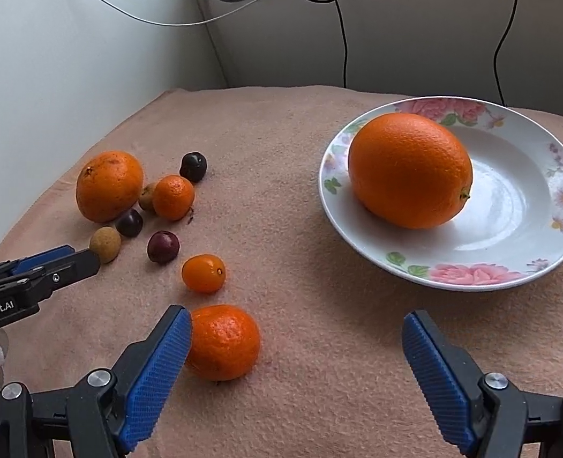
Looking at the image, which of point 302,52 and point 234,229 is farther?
point 302,52

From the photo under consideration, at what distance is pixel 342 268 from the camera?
19.1 centimetres

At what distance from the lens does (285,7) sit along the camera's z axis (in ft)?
1.415

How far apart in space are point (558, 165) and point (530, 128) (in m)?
0.041

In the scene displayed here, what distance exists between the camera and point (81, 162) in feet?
1.313

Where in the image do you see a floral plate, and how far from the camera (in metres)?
[452,273], 0.142 metres

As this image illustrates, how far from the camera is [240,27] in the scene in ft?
1.639

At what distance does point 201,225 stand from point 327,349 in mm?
143

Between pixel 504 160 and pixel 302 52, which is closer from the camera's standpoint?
pixel 504 160

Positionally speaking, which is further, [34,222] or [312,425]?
[34,222]

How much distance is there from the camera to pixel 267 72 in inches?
21.54

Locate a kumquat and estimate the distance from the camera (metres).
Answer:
[203,273], 0.192 metres

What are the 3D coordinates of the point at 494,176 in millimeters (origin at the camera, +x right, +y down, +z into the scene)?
(153, -37, 199)

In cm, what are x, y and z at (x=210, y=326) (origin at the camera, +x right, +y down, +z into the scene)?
(-3.3, 4.5, 14.6)

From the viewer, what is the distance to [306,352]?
15.9cm

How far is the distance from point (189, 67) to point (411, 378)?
1.916 ft

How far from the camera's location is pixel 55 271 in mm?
172

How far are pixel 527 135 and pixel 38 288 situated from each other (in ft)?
1.127

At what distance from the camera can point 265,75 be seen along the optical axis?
556 millimetres
